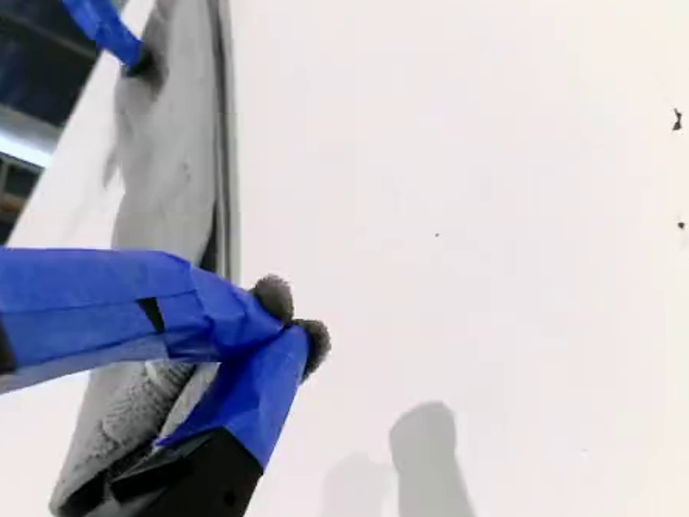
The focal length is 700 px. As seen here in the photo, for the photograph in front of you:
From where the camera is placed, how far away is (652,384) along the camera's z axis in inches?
4.41

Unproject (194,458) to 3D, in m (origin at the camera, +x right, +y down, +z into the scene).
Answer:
(-0.020, 0.026, 0.092)

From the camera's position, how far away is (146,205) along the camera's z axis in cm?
35.3

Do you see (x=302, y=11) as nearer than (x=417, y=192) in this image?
No

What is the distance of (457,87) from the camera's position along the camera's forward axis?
0.591 ft

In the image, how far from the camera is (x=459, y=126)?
0.175m

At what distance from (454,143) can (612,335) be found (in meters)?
0.070

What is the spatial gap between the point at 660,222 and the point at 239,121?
0.205m

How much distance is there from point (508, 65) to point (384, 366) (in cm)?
7.8

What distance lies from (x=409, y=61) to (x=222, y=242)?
0.103 meters

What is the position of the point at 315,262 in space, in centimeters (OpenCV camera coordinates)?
(-0.9, 0.1, 21.0)

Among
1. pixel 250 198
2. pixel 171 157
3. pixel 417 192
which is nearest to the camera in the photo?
pixel 417 192

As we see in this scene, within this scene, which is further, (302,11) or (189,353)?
(302,11)

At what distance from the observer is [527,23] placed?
0.545 feet

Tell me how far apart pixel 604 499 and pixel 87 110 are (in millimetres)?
542

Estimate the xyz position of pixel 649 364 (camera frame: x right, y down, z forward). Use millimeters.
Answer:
(50, 17, 114)

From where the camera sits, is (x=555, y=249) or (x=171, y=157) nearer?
(x=555, y=249)

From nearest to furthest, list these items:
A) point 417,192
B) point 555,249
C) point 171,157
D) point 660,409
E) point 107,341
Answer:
1. point 107,341
2. point 660,409
3. point 555,249
4. point 417,192
5. point 171,157

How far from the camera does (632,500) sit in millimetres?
109

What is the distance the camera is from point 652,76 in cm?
13.2

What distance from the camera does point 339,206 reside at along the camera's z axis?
20.9 cm

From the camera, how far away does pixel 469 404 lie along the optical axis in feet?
0.468

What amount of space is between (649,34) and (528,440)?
8.1cm
